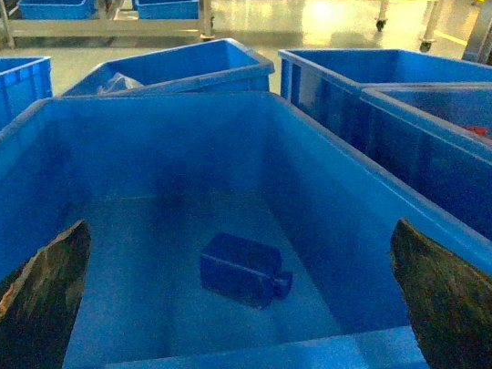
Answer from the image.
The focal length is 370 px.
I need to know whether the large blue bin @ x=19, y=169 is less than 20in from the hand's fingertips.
yes
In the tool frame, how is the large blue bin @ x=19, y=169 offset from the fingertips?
left: 7.8in / down: 5.0in / forward: 9.5in
